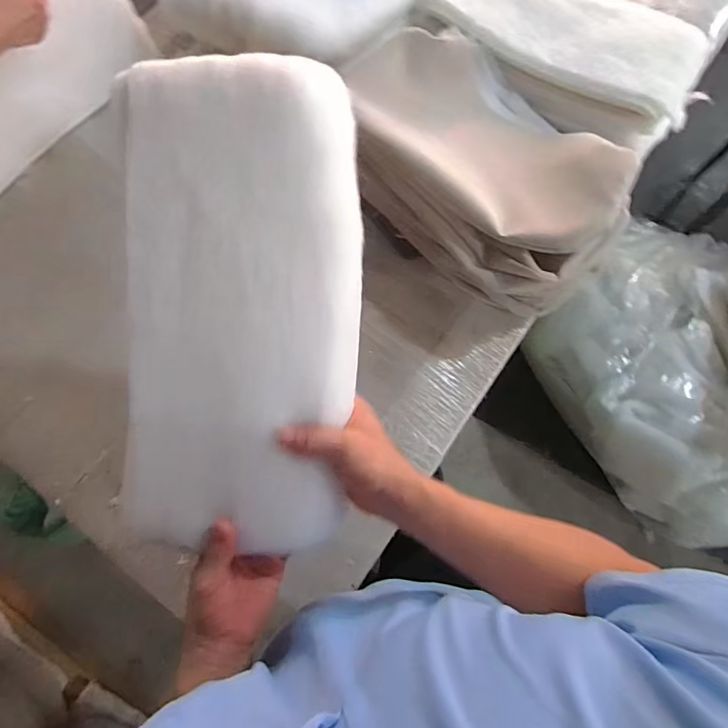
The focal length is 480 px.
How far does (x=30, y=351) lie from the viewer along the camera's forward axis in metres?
0.752

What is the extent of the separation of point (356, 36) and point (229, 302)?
1.998ft

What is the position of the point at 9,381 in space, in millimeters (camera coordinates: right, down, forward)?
(-552, 27, 741)

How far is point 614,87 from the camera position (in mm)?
745

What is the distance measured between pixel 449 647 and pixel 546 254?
0.513 m

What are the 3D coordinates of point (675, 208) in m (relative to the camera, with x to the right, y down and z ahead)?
(1.094, -0.546, 1.672)

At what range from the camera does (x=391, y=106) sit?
0.708 metres

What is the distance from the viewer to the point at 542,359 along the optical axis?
4.298 feet

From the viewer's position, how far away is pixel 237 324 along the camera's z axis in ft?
1.392

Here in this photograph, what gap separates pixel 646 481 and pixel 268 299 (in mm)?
1128

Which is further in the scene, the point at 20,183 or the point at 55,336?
the point at 20,183

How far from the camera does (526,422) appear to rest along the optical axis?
137.3 cm

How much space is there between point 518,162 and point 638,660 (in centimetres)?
66.4

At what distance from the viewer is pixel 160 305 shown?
42.9 centimetres

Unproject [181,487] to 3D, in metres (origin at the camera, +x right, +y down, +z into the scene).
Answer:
(-0.168, 0.114, 0.440)

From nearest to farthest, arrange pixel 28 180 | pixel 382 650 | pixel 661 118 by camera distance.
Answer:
pixel 382 650 < pixel 661 118 < pixel 28 180

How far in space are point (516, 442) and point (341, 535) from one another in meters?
0.869

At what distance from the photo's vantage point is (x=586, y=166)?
26.23 inches

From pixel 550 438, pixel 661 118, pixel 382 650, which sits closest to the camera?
pixel 382 650

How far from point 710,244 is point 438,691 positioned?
1388 millimetres

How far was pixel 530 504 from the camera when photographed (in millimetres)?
1403

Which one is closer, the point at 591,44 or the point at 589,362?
the point at 591,44

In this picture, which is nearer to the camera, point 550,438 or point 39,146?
point 39,146
